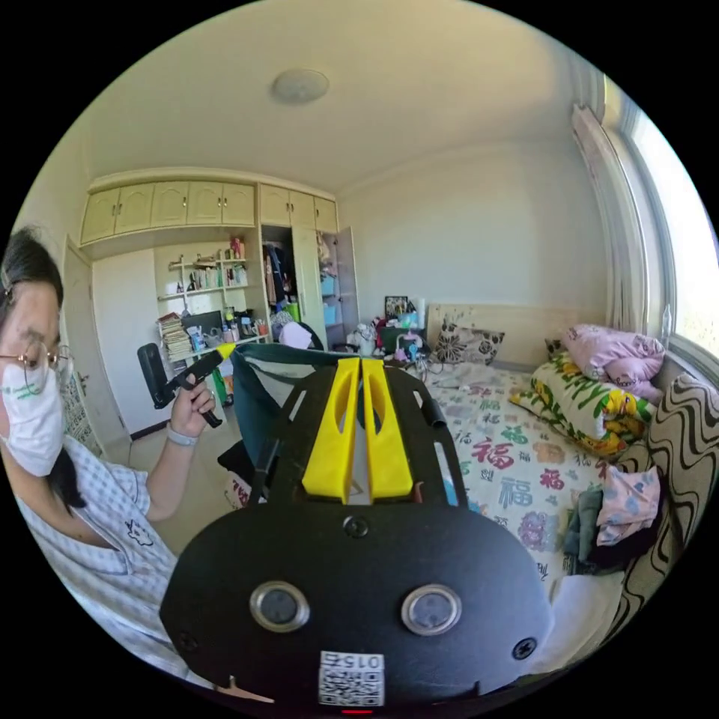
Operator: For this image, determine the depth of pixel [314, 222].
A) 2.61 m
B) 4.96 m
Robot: A) 2.61 m
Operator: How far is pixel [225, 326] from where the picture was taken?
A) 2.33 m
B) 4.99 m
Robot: A) 2.33 m
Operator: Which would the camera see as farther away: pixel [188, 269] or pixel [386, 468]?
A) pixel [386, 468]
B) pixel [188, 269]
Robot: B) pixel [188, 269]
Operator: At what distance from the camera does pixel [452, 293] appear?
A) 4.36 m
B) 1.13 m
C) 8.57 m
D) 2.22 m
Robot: D) 2.22 m
